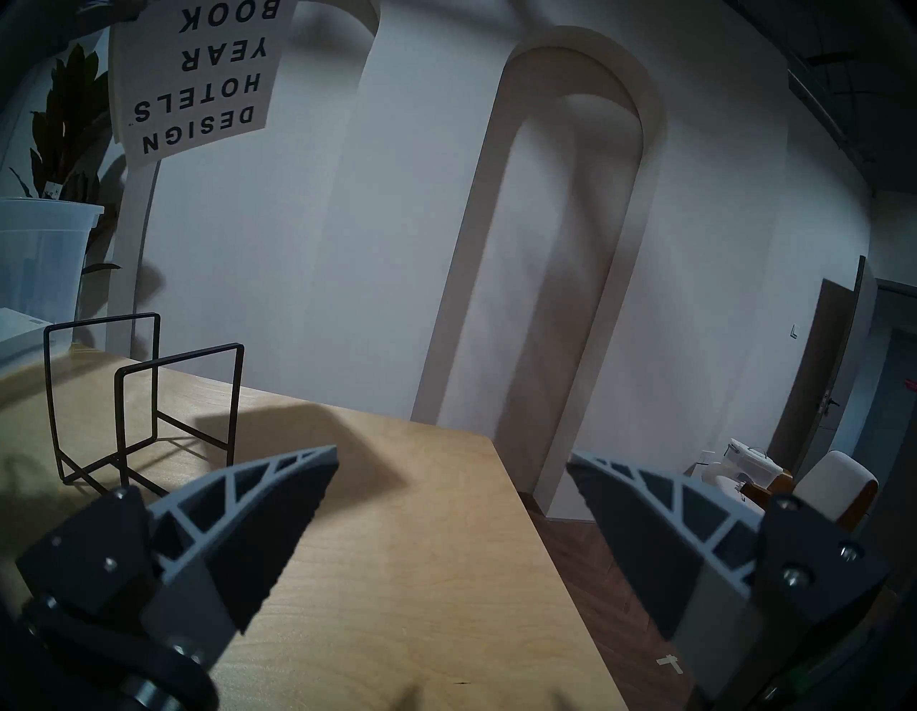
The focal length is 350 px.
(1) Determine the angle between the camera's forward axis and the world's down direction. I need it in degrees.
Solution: 78
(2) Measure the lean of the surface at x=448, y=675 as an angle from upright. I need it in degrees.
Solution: 90
